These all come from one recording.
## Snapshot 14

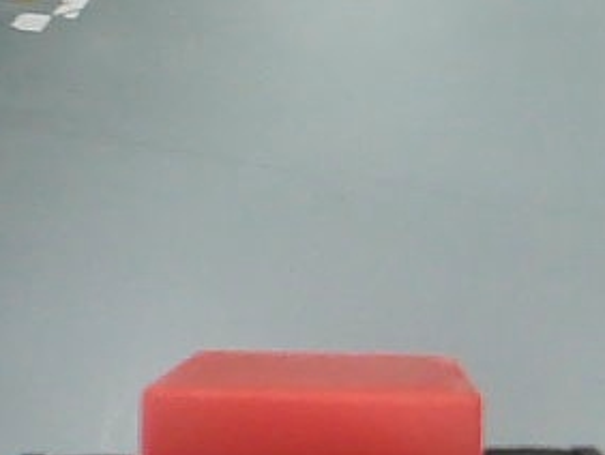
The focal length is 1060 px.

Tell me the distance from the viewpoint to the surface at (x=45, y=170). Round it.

5 feet.

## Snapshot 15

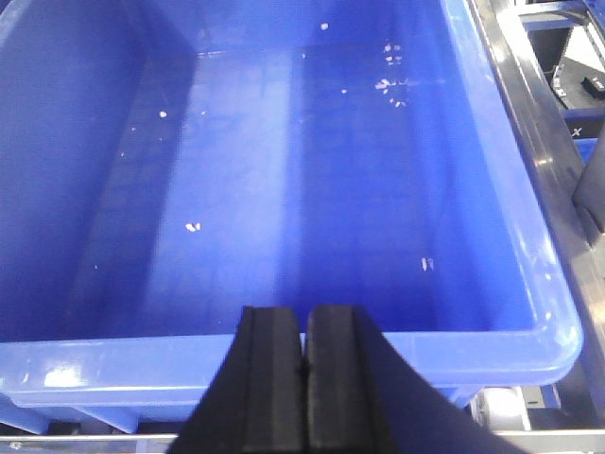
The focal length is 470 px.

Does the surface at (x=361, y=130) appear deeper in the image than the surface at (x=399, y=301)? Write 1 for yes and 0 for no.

1

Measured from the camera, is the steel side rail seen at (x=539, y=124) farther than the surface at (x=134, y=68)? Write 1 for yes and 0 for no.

0

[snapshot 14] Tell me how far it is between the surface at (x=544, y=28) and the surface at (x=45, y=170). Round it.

3 feet.

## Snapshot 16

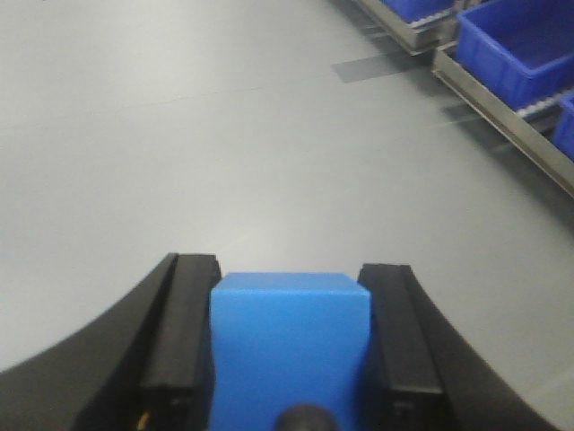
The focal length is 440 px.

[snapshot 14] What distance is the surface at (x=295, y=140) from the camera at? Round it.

5 feet.

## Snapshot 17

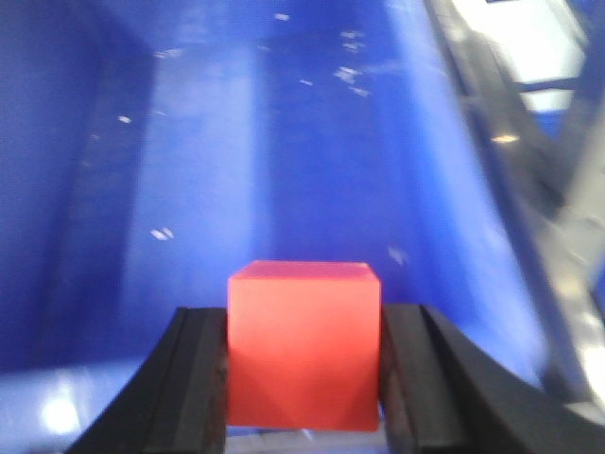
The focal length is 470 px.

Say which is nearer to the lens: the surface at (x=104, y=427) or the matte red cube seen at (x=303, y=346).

The surface at (x=104, y=427).

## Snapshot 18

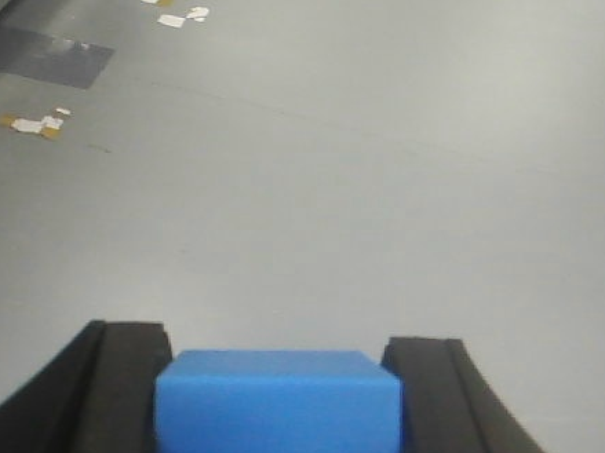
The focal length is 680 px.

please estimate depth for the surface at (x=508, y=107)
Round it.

5 feet.

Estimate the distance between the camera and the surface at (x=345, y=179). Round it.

5 feet.

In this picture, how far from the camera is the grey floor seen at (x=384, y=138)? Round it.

5 feet.

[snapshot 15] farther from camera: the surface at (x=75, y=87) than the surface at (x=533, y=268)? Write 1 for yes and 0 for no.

1

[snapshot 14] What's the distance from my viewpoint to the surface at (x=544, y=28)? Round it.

6 feet.

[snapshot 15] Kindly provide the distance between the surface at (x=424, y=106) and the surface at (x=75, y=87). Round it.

1 foot.

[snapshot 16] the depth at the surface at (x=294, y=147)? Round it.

5 feet.

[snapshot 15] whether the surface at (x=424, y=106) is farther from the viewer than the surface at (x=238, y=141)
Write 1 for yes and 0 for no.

0

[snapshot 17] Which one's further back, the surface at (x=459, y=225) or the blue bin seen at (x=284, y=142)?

The blue bin seen at (x=284, y=142).

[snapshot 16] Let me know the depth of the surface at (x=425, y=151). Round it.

5 feet.

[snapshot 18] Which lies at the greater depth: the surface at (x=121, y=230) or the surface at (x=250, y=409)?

The surface at (x=121, y=230).

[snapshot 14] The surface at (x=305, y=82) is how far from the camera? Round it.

6 feet.

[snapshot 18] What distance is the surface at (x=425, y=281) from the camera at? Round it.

4 feet.

